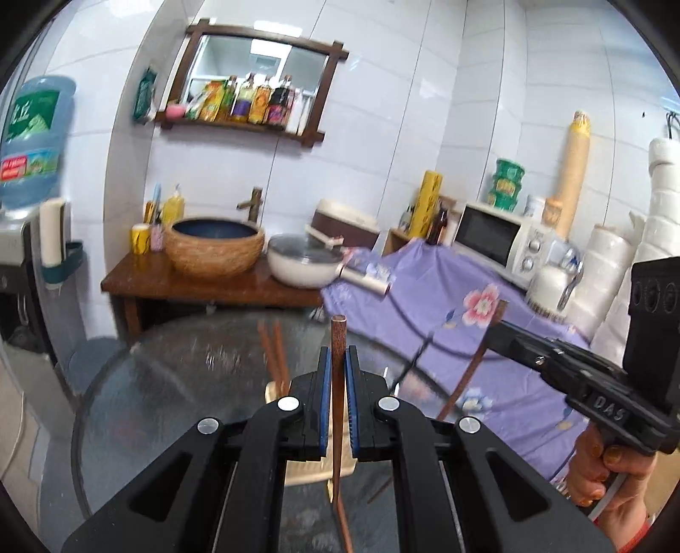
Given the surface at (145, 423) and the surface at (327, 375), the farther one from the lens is the surface at (145, 423).
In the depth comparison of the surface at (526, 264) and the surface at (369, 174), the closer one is the surface at (526, 264).
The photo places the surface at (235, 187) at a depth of 40.9 inches.
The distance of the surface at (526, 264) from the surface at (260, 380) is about 35.7 inches.
